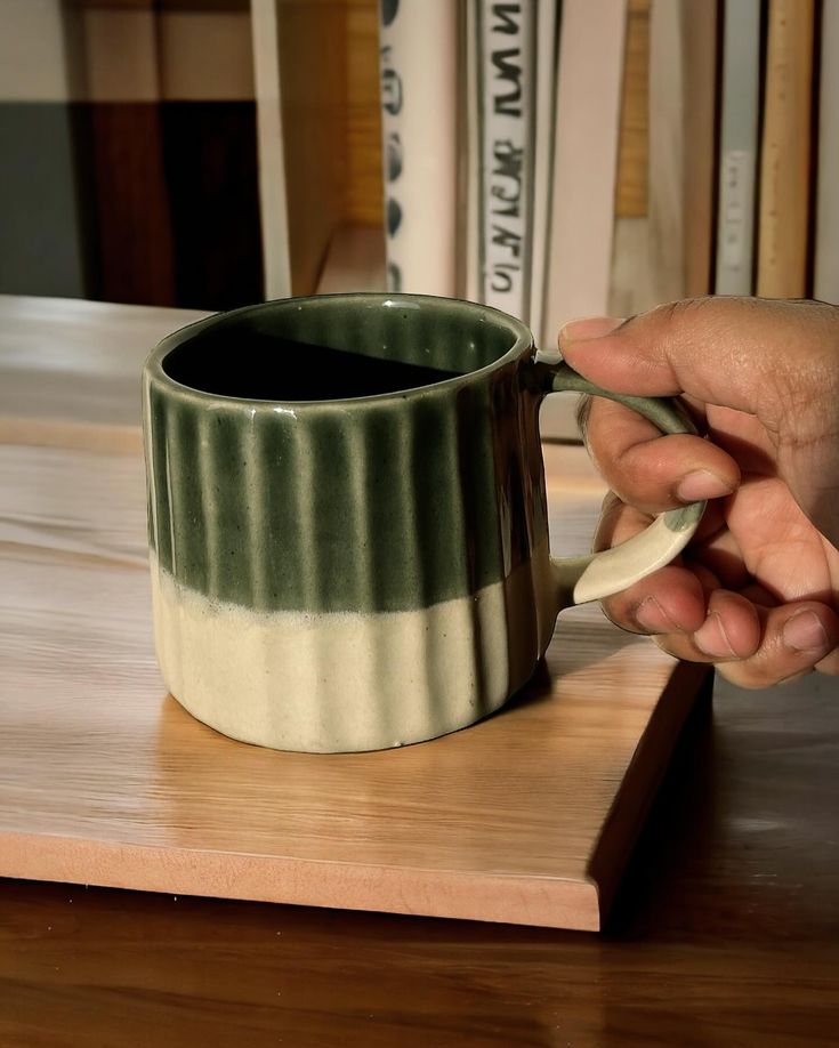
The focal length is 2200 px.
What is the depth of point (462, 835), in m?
0.455
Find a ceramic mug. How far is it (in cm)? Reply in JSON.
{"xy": [362, 517], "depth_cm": 45.6}
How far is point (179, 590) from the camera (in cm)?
47.8
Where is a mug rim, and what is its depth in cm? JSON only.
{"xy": [362, 298], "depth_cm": 51.2}
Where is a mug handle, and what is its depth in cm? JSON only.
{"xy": [644, 543], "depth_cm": 48.8}
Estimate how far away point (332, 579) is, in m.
0.460
